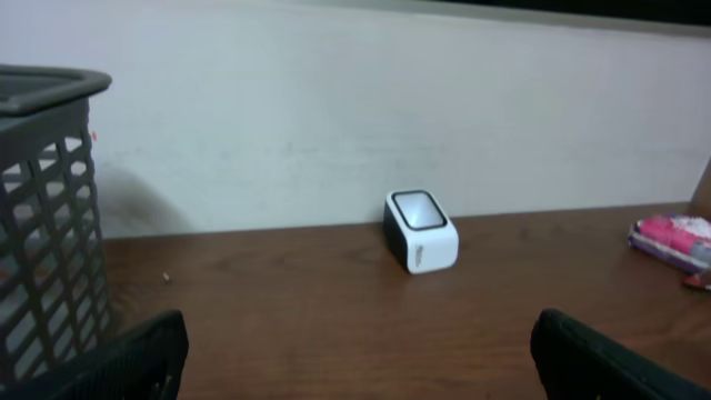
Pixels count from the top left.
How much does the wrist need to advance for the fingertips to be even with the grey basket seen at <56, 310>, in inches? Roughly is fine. about 5 inches
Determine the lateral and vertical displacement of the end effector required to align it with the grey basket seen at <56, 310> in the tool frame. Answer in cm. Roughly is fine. left by 22 centimeters and down by 12 centimeters
